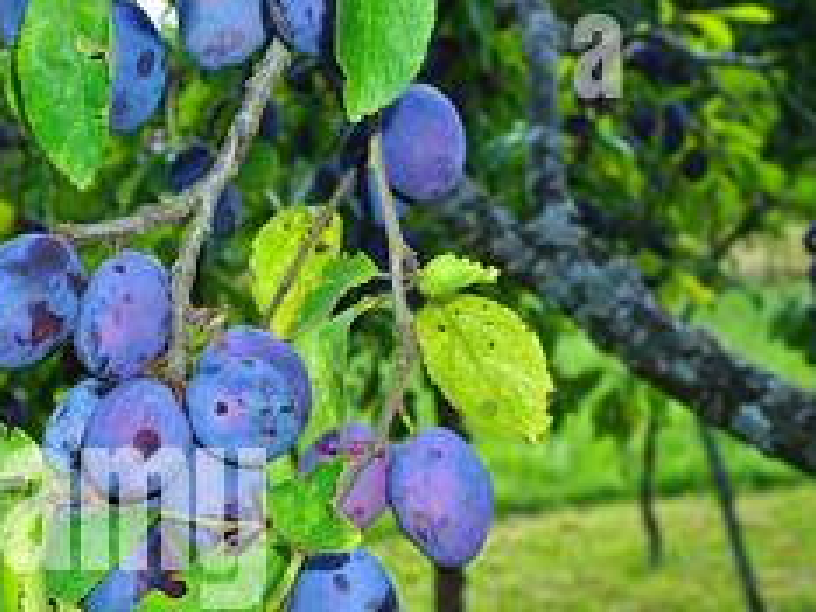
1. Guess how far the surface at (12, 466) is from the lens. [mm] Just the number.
725
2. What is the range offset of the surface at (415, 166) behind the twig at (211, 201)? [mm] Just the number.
116
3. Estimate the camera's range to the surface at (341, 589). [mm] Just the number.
752
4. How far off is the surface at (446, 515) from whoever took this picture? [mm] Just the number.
760
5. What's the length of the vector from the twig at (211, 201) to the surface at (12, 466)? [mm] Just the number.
88
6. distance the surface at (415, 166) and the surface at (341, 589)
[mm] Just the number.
168
